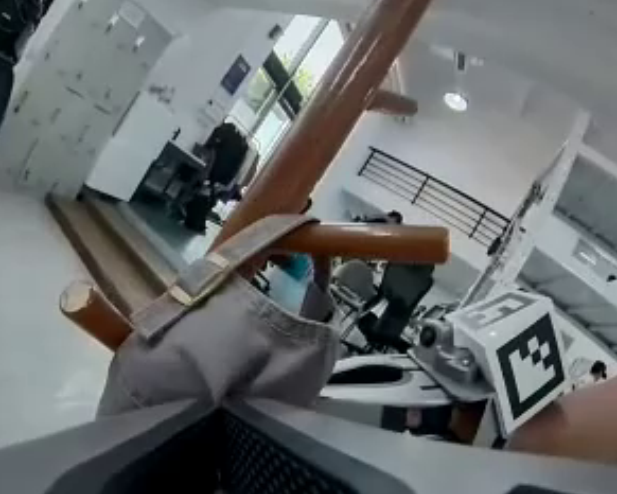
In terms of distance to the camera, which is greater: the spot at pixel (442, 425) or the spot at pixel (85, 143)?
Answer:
the spot at pixel (85, 143)
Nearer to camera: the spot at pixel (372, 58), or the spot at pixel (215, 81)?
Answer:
the spot at pixel (372, 58)
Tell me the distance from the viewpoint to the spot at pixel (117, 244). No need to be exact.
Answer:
2.1 meters
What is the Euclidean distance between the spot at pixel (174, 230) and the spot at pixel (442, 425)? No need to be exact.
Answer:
3.5 meters
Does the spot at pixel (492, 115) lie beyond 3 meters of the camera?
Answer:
yes
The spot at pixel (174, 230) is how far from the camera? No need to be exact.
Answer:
3.3 meters
